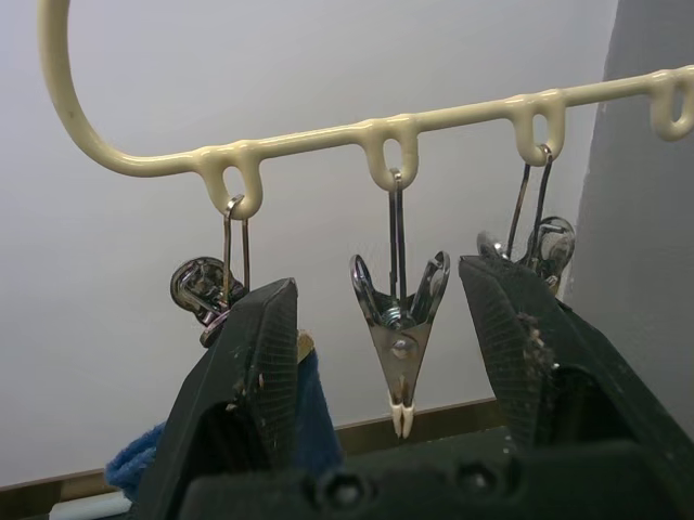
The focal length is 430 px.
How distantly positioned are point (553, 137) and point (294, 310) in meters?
0.130

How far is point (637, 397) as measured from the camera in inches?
2.45

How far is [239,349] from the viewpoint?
7.2 cm

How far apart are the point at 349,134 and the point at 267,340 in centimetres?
10.1

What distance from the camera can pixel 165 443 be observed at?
0.203 feet

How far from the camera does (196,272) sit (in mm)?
150

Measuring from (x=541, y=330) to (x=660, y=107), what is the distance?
146 millimetres

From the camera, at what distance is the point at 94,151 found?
13.5cm

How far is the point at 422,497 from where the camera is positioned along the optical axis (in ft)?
0.168

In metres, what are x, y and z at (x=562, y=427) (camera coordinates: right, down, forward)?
(0.033, 0.027, 0.067)

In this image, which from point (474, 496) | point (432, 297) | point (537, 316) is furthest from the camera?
point (432, 297)

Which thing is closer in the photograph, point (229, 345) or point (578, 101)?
point (229, 345)

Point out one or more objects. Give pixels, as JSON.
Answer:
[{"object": "clip", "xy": [398, 324]}]

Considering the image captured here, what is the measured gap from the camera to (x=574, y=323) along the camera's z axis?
0.231 ft

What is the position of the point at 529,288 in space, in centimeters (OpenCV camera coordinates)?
(3.3, 0.6, 8.0)

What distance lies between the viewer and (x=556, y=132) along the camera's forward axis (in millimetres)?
167

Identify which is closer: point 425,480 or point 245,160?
point 425,480
